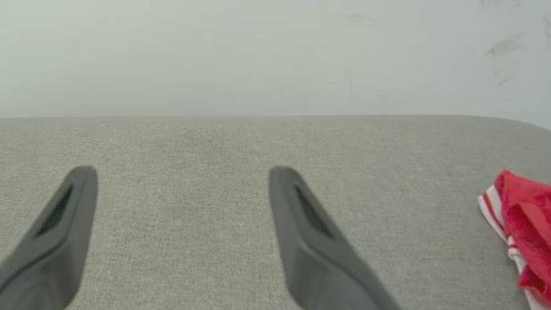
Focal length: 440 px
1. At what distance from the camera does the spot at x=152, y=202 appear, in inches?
About 13.7 in from the camera.
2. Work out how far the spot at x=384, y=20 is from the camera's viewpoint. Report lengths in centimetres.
Depth: 65.7 cm.
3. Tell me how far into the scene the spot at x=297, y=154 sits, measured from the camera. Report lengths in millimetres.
It's about 432 mm away.
